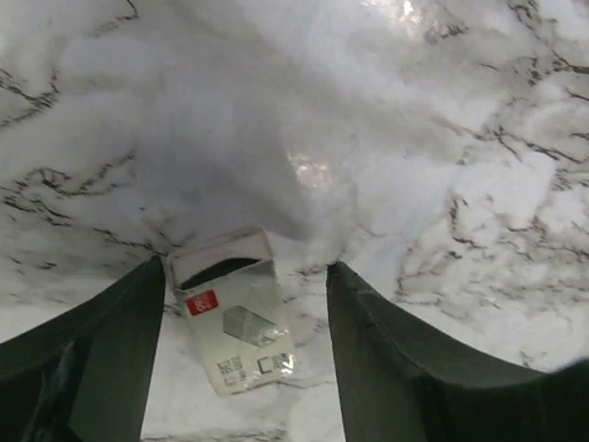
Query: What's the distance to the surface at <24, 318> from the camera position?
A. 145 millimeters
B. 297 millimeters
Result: A.
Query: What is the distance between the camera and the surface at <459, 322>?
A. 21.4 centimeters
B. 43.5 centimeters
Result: A.
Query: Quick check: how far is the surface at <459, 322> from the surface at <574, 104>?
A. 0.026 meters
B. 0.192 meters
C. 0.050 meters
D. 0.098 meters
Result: D.
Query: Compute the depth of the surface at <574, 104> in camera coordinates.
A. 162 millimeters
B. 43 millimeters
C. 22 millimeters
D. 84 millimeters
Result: A.
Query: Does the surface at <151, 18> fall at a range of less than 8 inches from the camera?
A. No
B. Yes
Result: B.
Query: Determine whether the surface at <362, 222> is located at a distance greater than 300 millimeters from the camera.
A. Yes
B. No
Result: B.
